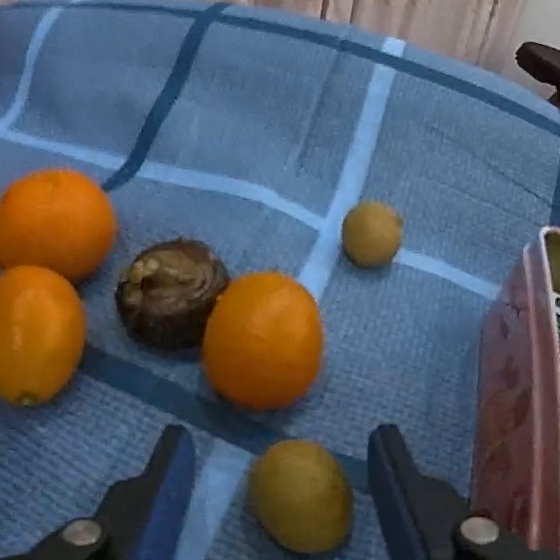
Question: Would nudging the camera leftward bring the pink tin at (513,408) closer to the middle of the view?
Answer: no

Question: If the pink tin at (513,408) were pushed directly away from the centre of the photo, which way would it move in the image, left or right?
Answer: right

